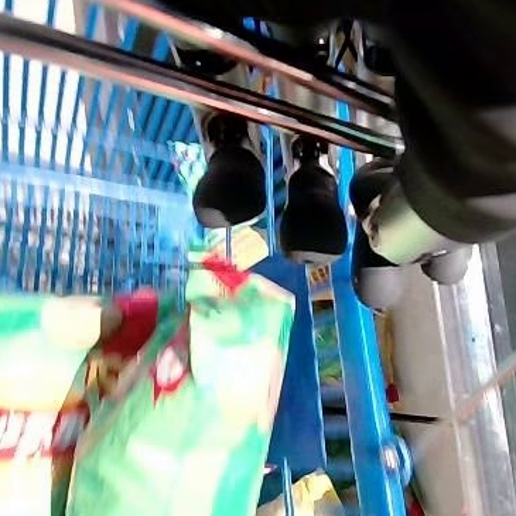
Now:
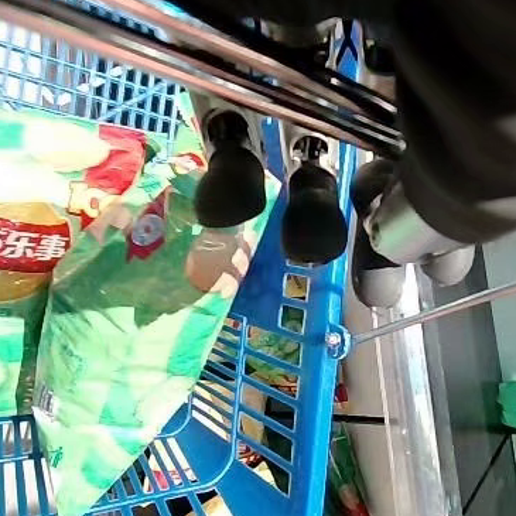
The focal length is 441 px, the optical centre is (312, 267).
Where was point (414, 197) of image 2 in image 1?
on the gripper
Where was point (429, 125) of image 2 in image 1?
on the gripper
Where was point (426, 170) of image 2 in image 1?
on the gripper
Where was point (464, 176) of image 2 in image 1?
on the gripper
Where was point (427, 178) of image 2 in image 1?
on the gripper
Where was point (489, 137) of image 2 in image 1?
on the gripper
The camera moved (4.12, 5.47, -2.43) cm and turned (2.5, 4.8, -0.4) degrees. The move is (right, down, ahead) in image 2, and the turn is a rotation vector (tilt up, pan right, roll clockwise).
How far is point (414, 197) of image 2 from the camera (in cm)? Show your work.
In image 1: it moves with the camera, so can't triangulate
Estimated depth ≈ 8.2 cm
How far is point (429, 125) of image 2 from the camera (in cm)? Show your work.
In image 1: it moves with the camera, so can't triangulate
Estimated depth ≈ 6.4 cm
